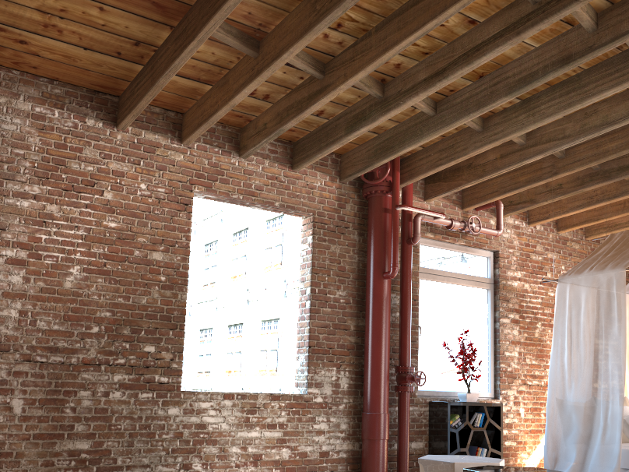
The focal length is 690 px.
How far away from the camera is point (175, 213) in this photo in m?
6.18

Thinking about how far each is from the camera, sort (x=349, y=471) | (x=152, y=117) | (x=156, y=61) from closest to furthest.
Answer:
1. (x=156, y=61)
2. (x=152, y=117)
3. (x=349, y=471)

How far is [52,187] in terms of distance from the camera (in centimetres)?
564

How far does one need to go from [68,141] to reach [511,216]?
17.5 feet

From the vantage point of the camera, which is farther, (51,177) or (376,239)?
(376,239)

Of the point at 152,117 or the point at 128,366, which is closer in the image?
the point at 128,366

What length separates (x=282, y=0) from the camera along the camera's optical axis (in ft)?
15.4

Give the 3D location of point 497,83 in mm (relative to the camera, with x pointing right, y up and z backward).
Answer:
(1447, 1200, -5508)

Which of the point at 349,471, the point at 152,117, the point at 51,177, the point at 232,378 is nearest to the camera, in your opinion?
the point at 51,177

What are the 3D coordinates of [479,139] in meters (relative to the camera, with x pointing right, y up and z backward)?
(1.52, 0.89, -6.42)

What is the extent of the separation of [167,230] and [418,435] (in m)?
3.45

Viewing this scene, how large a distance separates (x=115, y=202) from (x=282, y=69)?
179 centimetres

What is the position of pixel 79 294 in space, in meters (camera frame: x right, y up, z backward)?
(-1.91, -0.48, -5.59)

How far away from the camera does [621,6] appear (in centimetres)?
465

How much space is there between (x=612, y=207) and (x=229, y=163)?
16.0 feet

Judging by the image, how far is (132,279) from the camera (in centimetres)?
586

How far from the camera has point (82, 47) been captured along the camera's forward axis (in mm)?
5300

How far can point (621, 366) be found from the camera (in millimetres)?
6060

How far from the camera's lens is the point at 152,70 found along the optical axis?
5.34 meters

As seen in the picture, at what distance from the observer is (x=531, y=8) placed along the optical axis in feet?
14.9

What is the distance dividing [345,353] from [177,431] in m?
1.90

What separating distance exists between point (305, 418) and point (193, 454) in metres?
1.17

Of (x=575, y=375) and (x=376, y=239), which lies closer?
(x=575, y=375)
